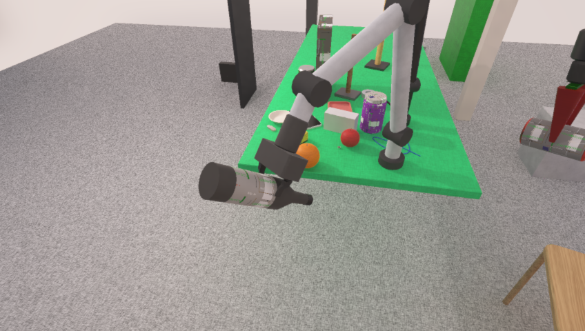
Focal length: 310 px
How far into the scene is the bottle at x=246, y=188, counting from the camera? Use cm.
63.3
depth from camera for the bowl at x=278, y=116
Use cm.
125.8
I'd like the distance from the camera to the block at x=339, y=120. Use cm.
113.0
